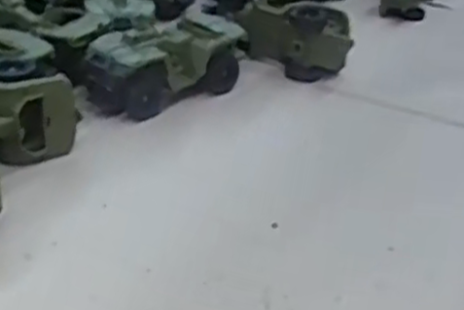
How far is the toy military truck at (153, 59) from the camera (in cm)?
82.8
